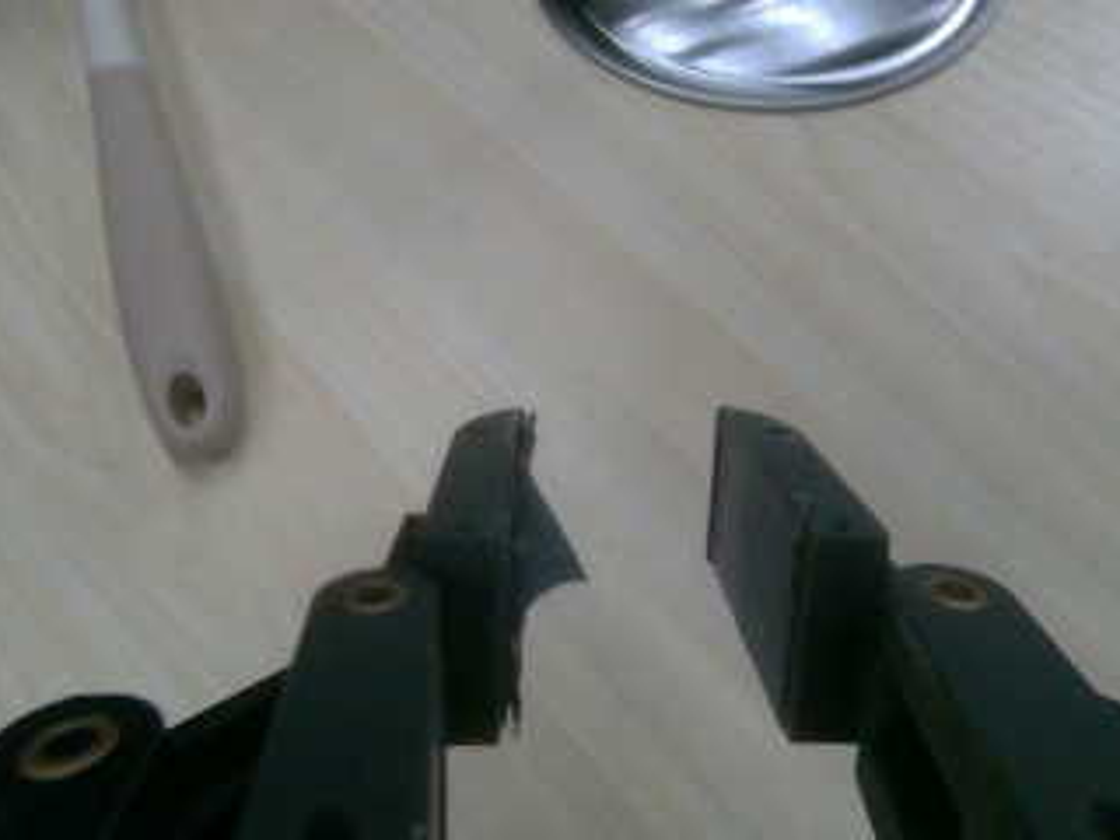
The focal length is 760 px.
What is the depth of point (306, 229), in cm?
20.4
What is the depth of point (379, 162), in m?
0.211
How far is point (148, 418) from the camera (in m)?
0.185
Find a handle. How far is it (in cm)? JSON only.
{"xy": [169, 299], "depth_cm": 18.7}
